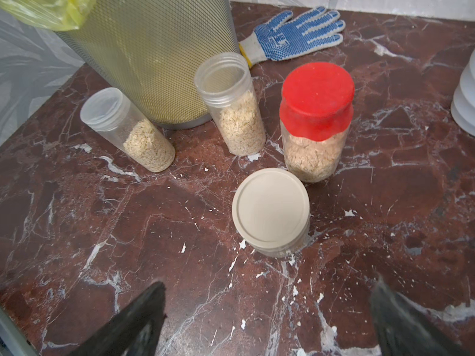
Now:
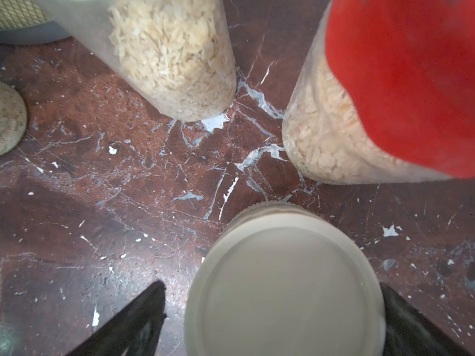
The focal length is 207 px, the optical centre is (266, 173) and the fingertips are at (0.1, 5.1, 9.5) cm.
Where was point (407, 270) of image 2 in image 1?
[361, 237]
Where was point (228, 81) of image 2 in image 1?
[260, 136]
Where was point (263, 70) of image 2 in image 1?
[279, 134]
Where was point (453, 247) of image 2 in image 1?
[393, 225]
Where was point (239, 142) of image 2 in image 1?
[264, 166]
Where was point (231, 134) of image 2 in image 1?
[261, 162]
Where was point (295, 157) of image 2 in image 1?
[289, 166]
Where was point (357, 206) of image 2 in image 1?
[328, 198]
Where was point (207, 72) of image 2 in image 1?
[251, 129]
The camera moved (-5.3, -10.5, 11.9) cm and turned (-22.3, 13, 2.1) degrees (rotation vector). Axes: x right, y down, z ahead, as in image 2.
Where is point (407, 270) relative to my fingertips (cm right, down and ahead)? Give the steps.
Same point in image 1: (361, 237)
Lens distortion: small
Without the rotation = (361, 237) rotated by (22.3, -13, -2.1) degrees = (307, 150)
Shift in y = 150 - 270 = -120 px
Pixels from centre = 150 - 173 = -23 px
Depth = (focal length * move down - pixels from centre * move ahead) / shift = (207 * (-10.5) - (-23) * 11.9) / (-120) = (-2173.5 - (-273.7)) / (-120) = -1899.8 / (-120) = 15.8 cm
Right of the camera ~ 10.8 cm
Down from the camera ~ 6.9 cm
Offset = (right, down, depth) - fingertips = (10.8, 6.9, 15.8) - (0.1, 5.1, 9.5) = (10.7, 1.8, 6.3) cm
Between the fingers? no
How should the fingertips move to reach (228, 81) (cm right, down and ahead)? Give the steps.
Same point in image 1: (260, 136)
Lens distortion: small
Without the rotation = (260, 136) rotated by (22.3, -13, -2.1) degrees = (203, 39)
Shift in y = 39 - 81 = -42 px
Pixels from centre = 39 - 173 = -134 px
Depth = (focal length * move down - pixels from centre * move ahead) / shift = (207 * (-10.5) - (-134) * 11.9) / (-42) = (-2173.5 - (-1594.6)) / (-42) = -578.9 / (-42) = 13.8 cm
Right of the camera ~ -2.6 cm
Down from the camera ~ -5.7 cm
Offset = (right, down, depth) - fingertips = (-2.6, -5.7, 13.8) - (0.1, 5.1, 9.5) = (-2.7, -10.8, 4.3) cm
Between the fingers? no
